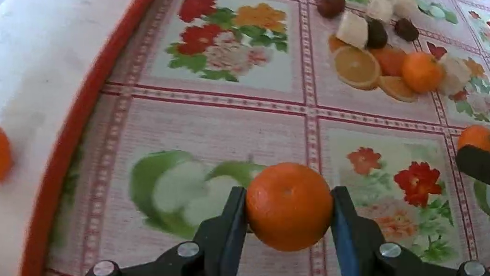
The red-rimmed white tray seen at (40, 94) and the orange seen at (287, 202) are 7.0 in apart.
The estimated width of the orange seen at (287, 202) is 1.3 in.
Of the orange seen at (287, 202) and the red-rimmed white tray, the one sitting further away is the red-rimmed white tray.
